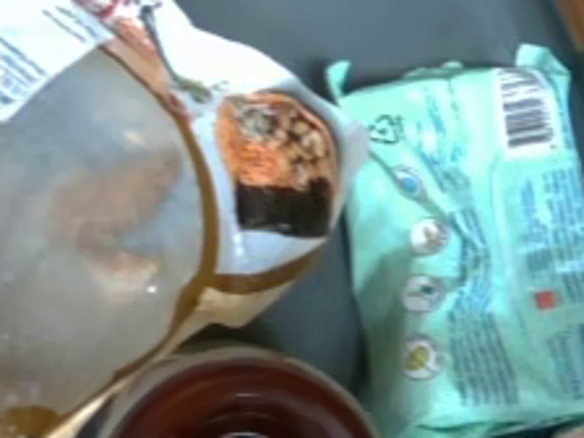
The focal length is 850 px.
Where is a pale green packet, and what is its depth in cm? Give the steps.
Position in the image: (478, 259)
Opposite edges: (453, 66), (495, 434)
Span in pixels = √((495 - 453)² + (434 - 66)²) = 370 px
Physical span ≈ 10.8 cm
Distance from the camera = focal length · physical span / span in pixels = 850 · 10.8 / 370 = 24.8 cm
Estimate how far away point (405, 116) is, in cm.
24.6
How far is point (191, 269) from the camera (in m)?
0.209
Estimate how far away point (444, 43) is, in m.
0.272
